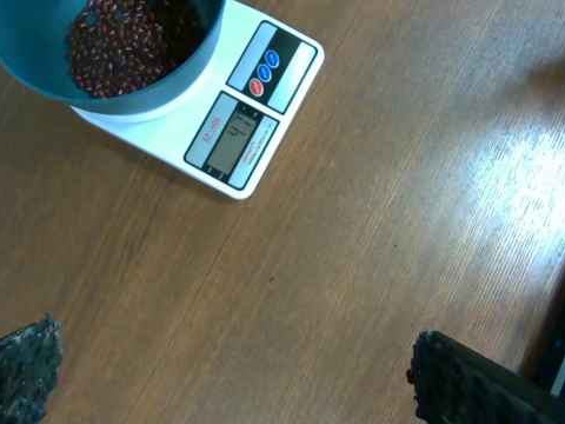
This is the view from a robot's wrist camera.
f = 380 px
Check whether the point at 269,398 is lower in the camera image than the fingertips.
yes
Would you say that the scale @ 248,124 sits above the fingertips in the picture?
yes
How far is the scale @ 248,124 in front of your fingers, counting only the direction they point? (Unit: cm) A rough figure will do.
25 cm
